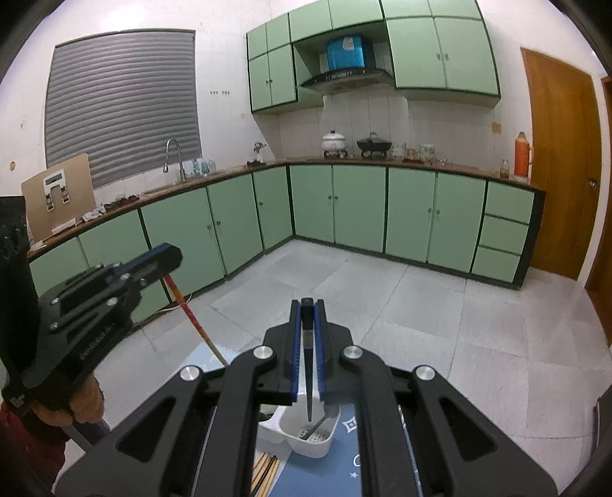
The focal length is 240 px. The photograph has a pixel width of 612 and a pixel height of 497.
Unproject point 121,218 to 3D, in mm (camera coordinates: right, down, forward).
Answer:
(-1092, -189, 1047)

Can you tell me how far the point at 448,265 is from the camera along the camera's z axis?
1.558 meters

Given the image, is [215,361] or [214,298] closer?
[215,361]

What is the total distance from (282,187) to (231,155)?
0.670 metres

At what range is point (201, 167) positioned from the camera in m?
1.909

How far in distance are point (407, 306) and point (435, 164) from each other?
1034mm

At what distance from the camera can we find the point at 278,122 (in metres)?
2.555

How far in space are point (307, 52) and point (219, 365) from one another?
8.577 feet

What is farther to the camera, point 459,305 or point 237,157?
point 237,157

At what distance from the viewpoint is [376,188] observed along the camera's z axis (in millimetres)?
1684

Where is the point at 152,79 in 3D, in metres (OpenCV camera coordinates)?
(-1.326, -1.458, 1.259)

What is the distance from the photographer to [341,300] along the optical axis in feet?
4.824

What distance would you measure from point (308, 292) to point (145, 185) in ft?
5.173

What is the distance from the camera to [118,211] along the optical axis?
3.357 ft

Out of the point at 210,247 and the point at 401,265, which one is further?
the point at 401,265

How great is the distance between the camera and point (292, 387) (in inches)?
2.55

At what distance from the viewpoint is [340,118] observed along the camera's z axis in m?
2.112

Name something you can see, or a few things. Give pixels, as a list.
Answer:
- dark chopstick [308, 382]
- metal utensil [319, 424]
- blue mat [344, 466]
